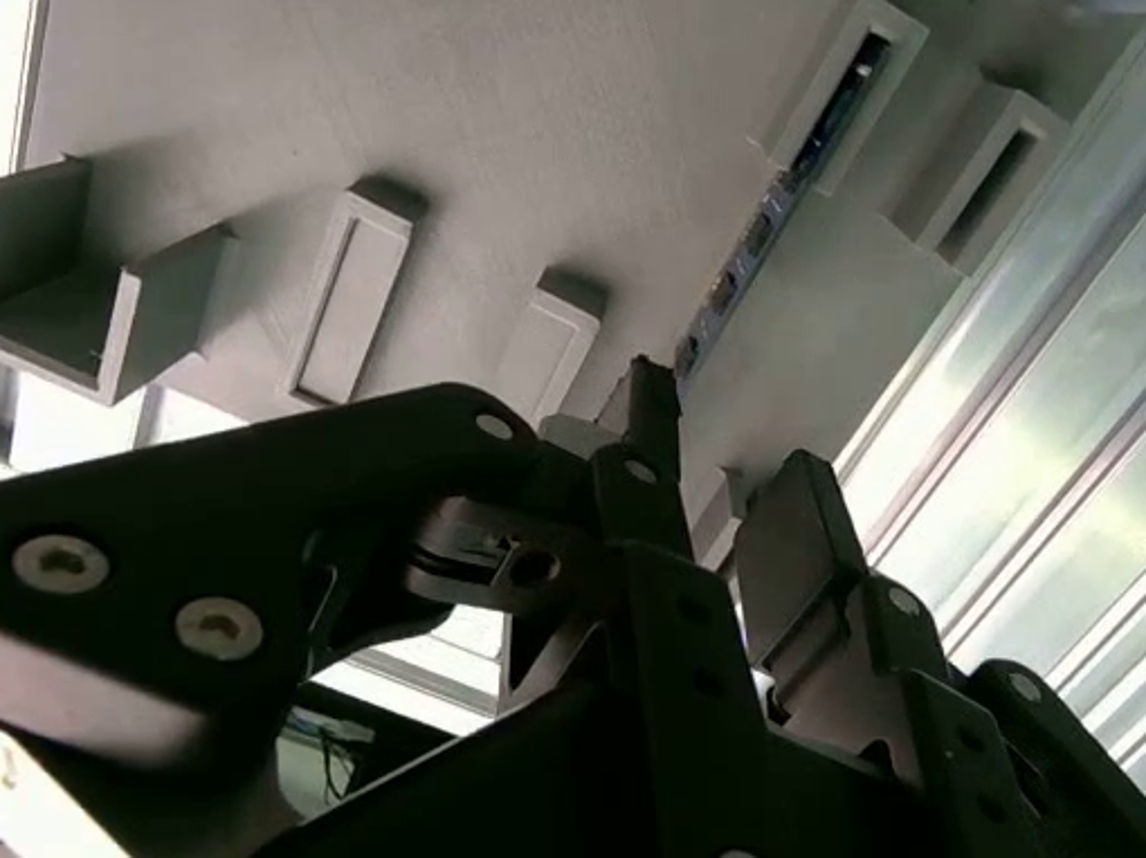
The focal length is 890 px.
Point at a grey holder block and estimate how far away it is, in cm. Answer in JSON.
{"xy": [374, 218], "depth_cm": 19.8}
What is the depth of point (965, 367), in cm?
22.9
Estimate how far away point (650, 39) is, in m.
0.188
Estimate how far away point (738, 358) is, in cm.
22.4
